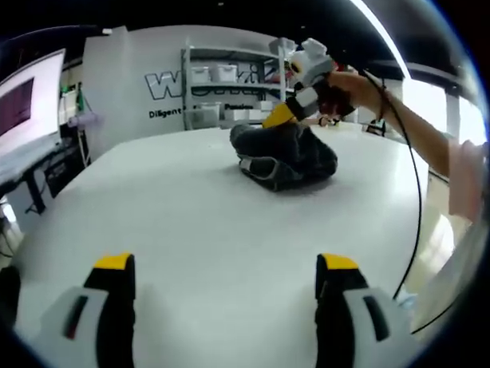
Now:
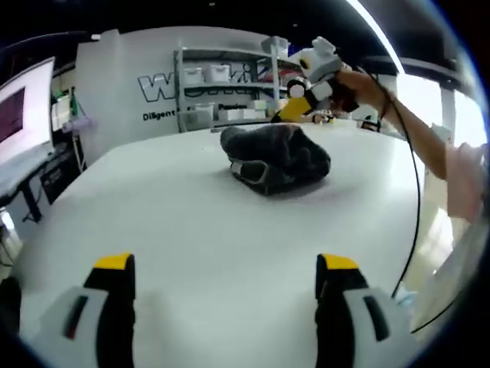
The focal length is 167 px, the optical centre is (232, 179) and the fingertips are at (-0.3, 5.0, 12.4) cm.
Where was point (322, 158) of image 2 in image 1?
[329, 157]
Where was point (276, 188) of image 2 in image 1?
[285, 185]
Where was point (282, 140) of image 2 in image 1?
[292, 137]
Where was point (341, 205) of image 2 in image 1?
[346, 206]
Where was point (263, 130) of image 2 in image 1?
[274, 127]
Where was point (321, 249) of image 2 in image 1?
[321, 249]
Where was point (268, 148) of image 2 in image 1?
[278, 144]
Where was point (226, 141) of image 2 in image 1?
[235, 138]
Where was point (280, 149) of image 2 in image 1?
[290, 145]
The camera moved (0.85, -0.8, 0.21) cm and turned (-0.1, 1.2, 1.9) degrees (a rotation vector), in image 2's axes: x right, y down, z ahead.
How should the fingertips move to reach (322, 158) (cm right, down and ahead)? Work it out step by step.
Match in image 1: (329, 157)
Lens distortion: too large to triangulate
Depth by eye ~ 26.8 cm
Right of the camera ~ 16.3 cm
Down from the camera ~ -3.8 cm
From the fingertips = (right, down, depth) - fingertips = (16.3, -3.8, 26.8) - (-0.3, 5.0, 12.4) = (16.6, -8.8, 14.4) cm
Is that point where the fingertips would close? no
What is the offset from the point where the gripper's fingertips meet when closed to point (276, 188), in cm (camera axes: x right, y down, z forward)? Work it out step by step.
Match in image 1: (285, 185)
Lens distortion: small
Corrected for the turn = (285, 185) rotated by (0.1, -1.2, -1.9) degrees = (281, 183)
Disparity in x = 281 - 276 = 5 px, too small to triangulate
Depth by eye ~ 28.2 cm
Right of the camera ~ 7.6 cm
Down from the camera ~ 1.6 cm
From the fingertips = (right, down, depth) - fingertips = (7.6, 1.6, 28.2) - (-0.3, 5.0, 12.4) = (7.9, -3.4, 15.8) cm
Is that point where the fingertips would close? no
